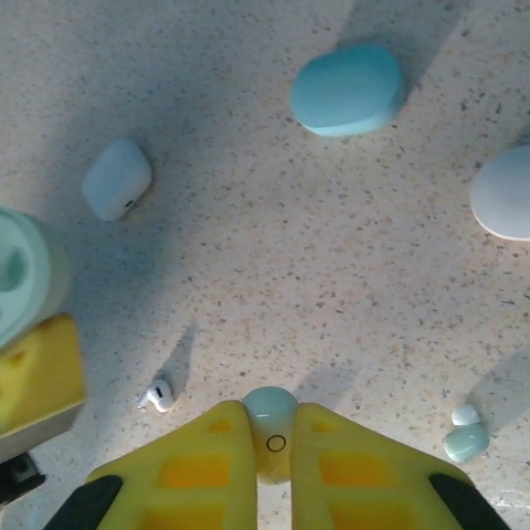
[request] Which side edge, right or left, could the small pale case at (117, 180) reach only after the longer sideways trip?
[reply] right
[request] Would the small pale case at (117, 180) mostly fit inside a crop of the image's right half?
[reply] no
